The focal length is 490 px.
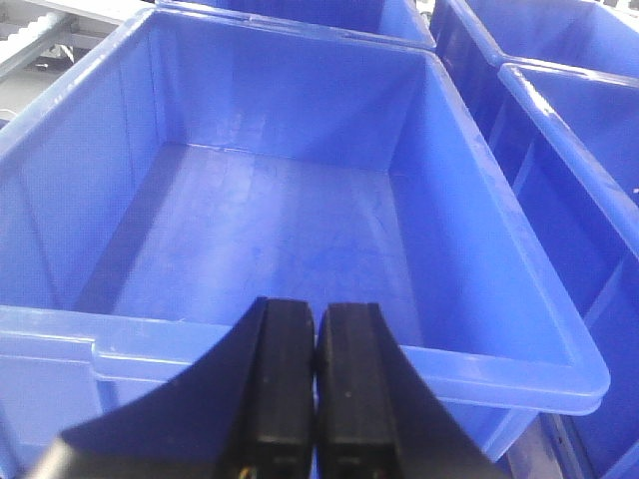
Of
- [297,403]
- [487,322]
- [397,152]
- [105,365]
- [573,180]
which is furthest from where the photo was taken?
[397,152]

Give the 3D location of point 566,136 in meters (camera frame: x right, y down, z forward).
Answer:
(0.239, -0.075, 0.460)

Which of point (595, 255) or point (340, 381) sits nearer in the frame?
point (340, 381)

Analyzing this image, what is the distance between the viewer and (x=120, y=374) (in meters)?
0.21

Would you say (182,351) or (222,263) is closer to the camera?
(182,351)

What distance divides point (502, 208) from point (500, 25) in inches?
32.50

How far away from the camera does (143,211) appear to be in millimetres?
540

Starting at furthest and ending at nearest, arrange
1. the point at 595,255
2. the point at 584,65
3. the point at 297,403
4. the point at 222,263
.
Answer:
the point at 584,65 → the point at 222,263 → the point at 595,255 → the point at 297,403

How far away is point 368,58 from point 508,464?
449mm

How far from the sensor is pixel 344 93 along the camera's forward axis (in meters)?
0.62

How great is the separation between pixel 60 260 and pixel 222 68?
1.042ft

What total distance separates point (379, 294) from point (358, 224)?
0.377 ft

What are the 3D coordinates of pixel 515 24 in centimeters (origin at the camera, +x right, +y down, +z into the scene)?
(42.9, -39.9, 102.8)

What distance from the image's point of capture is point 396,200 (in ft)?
2.04

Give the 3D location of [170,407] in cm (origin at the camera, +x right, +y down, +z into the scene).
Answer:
(-2.0, 2.7, 7.1)

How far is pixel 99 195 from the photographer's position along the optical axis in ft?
1.50

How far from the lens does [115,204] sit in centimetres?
50.2

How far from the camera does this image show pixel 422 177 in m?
0.53

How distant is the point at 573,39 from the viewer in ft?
3.43

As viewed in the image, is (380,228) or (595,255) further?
(380,228)

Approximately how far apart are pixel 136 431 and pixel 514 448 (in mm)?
393

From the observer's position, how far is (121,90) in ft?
1.58
